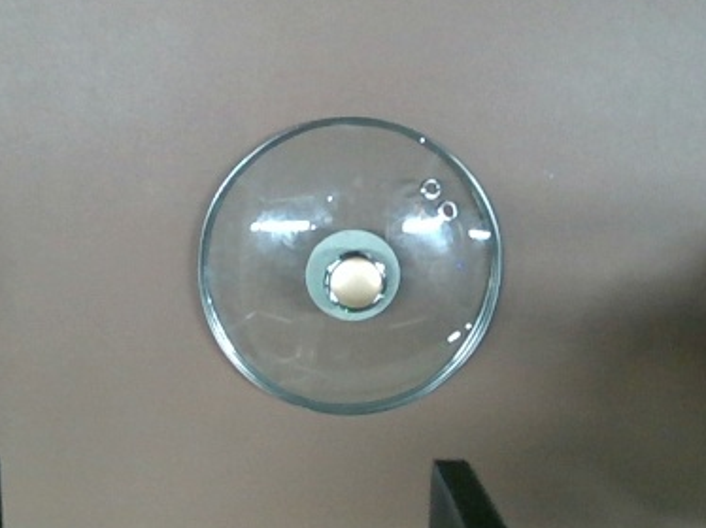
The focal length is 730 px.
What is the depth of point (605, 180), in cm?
57.4
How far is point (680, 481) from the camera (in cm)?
60.3
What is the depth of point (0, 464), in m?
0.62
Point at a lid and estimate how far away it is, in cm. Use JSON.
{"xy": [352, 261], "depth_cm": 52.6}
